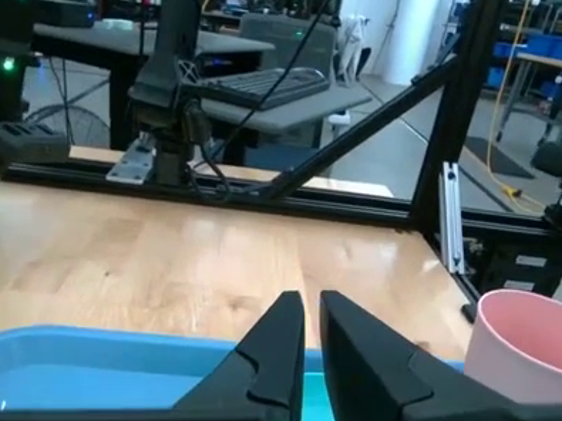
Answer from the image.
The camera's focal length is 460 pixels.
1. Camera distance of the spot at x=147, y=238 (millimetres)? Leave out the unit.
538
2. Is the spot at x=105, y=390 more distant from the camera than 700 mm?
nope
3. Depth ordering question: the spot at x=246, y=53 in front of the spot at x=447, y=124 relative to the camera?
nope
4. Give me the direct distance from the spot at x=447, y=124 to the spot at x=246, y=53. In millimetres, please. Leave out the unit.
892
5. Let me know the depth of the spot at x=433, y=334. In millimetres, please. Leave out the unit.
452
